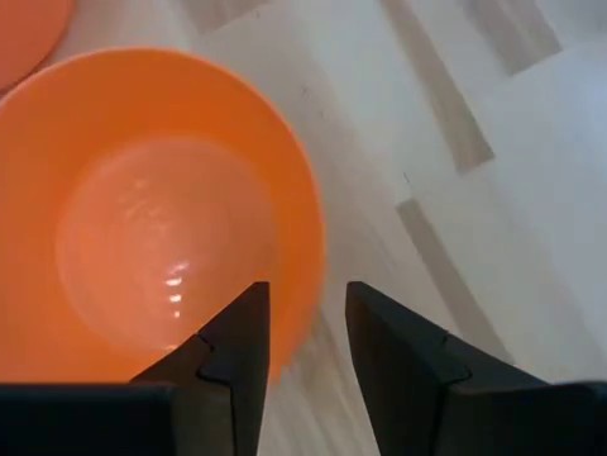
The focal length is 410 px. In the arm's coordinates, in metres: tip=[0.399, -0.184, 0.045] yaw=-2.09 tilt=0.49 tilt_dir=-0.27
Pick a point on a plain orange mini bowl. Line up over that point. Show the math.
Plain orange mini bowl: at (132, 207)
Going straight down, the gripper lands at: (313, 301)
Offset right in the picture ~ -0.073 m
Offset up in the picture ~ 0.034 m
Picture right, in the arm's axes = (cos(yaw), sin(yaw)) = (cos(-2.09), sin(-2.09)) = (-0.496, -0.868)
Picture up, in the arm's axes = (-sin(yaw), cos(yaw)) = (0.868, -0.496)
Move = offset right * picture right + offset up * picture up = -0.073 * (-0.496, -0.868) + 0.034 * (0.868, -0.496) = (0.066, 0.046) m
New position = tip + move = (0.399, -0.184) + (0.066, 0.046) = (0.465, -0.138) m
Distance to move = sqrt(0.066**2 + 0.046**2) = 0.080 m
Lined up before moving (within 0.02 m)? 0.080 >= 0.02, so no
